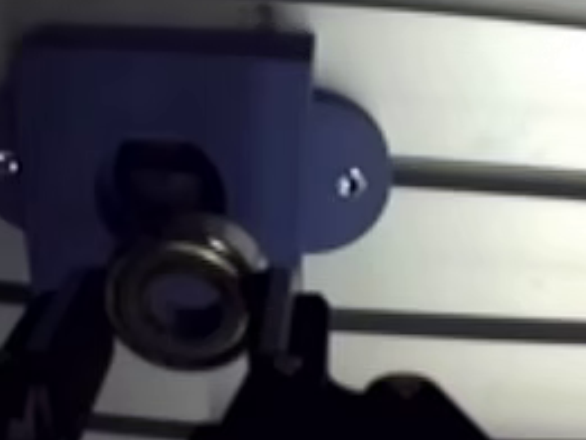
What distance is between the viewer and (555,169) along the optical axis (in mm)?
238

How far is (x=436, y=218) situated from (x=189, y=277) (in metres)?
0.093

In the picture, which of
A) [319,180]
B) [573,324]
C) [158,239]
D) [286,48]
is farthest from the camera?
[573,324]

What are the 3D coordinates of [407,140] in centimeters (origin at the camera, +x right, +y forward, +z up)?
(3.1, 23.1, 2.2)

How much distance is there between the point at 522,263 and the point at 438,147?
45mm

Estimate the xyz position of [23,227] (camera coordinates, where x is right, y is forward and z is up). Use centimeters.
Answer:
(-7.8, 24.1, -0.2)

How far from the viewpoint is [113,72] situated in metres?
0.203

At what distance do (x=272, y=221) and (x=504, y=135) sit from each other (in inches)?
2.65

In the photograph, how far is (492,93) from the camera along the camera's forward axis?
0.223 meters

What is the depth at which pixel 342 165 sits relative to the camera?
0.742 ft

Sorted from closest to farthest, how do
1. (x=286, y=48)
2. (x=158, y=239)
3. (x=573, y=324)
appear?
(x=158, y=239) → (x=286, y=48) → (x=573, y=324)

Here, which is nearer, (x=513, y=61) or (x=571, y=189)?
(x=513, y=61)

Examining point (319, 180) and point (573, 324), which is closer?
point (319, 180)

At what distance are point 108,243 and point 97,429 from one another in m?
0.095

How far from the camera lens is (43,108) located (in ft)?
0.683

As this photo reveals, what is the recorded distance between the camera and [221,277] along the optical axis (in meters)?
0.171

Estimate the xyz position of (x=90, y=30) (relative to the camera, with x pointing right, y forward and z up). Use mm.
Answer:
(-53, 216, 49)

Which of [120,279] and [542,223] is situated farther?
[542,223]

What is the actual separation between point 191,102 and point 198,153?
22 mm

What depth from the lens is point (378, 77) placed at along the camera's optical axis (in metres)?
0.224

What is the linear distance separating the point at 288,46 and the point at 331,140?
2.9 centimetres

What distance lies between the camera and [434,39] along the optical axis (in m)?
0.218

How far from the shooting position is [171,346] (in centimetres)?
17.6
